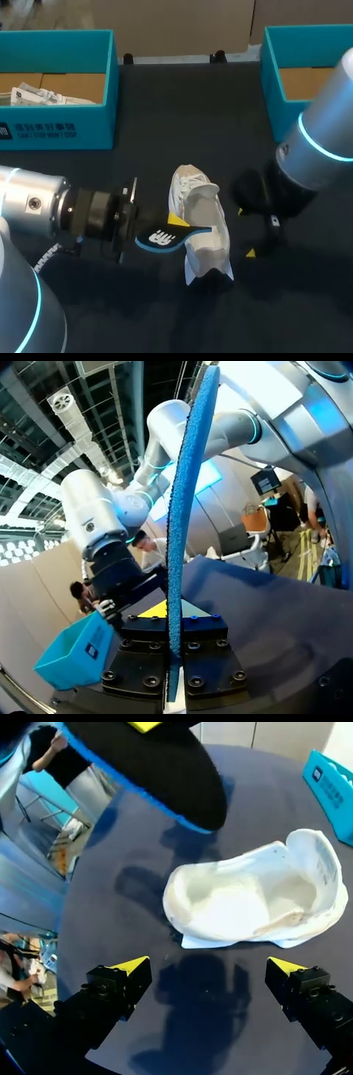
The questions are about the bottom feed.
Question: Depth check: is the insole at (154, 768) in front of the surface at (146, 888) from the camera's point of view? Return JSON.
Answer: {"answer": true}

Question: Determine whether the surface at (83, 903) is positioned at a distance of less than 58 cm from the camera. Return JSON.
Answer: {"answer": true}

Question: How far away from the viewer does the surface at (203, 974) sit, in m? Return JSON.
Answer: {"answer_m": 0.210}

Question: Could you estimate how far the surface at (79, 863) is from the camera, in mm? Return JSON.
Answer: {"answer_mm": 327}

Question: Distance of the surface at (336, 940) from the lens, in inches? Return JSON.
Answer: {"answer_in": 6.9}

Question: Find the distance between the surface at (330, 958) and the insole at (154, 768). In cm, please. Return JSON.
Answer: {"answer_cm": 33.9}

